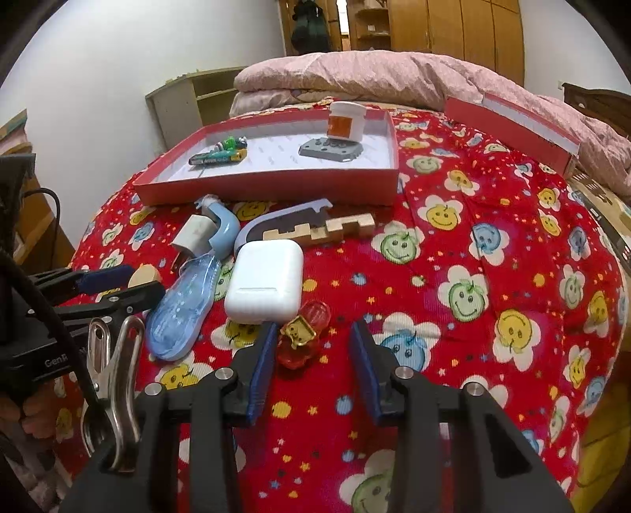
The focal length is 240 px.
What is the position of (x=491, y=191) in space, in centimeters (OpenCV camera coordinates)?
(15.3, -6.4, 16.5)

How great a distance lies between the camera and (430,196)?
184mm

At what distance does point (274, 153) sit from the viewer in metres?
0.259

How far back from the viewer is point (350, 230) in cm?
16.3

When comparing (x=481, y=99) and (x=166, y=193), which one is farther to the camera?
(x=481, y=99)

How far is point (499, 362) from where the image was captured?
9.3cm

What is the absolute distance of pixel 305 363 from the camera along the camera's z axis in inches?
4.58

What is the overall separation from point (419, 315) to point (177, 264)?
0.560 feet

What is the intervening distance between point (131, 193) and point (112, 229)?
78mm

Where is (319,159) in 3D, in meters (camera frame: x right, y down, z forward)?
(0.003, -0.108, 0.233)

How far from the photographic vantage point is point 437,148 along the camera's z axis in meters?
0.246

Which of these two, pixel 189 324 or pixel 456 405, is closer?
pixel 456 405

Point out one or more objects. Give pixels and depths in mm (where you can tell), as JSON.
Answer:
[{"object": "white earbud case", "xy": [264, 286], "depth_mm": 125}, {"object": "small red clear trinket", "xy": [302, 334]}]

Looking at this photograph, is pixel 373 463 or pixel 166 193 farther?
pixel 166 193

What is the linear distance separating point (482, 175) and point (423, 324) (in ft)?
0.561

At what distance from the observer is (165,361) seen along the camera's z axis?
121mm

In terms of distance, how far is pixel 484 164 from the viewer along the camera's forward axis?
0.630 ft

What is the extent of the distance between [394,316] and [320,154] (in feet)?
0.599
